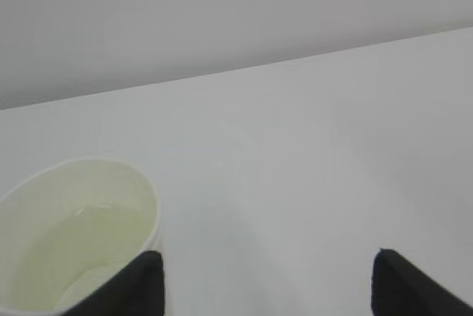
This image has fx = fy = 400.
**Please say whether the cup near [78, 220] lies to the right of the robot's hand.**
No

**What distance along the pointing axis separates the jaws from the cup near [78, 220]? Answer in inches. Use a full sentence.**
The remaining forward travel before the fingers are even with the cup near [78, 220] is 2.5 inches.

